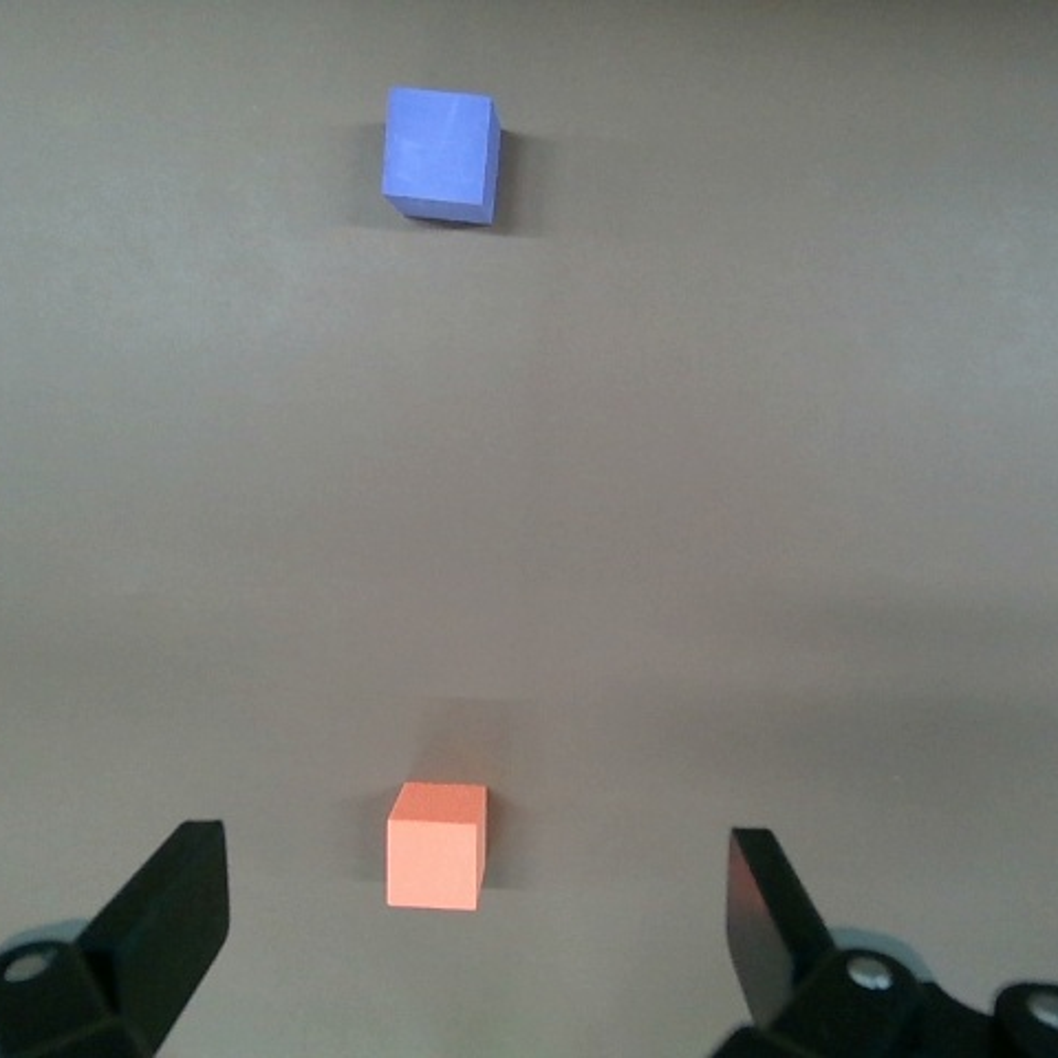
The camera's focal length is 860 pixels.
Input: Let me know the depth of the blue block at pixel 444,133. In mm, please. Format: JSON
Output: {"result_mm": 489}
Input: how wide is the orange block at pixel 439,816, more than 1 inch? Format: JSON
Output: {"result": true}
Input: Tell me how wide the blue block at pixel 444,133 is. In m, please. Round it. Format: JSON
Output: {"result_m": 0.06}
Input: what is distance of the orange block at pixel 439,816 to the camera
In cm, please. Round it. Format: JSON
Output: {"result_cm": 57}
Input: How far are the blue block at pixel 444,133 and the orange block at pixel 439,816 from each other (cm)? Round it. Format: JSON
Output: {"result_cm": 43}
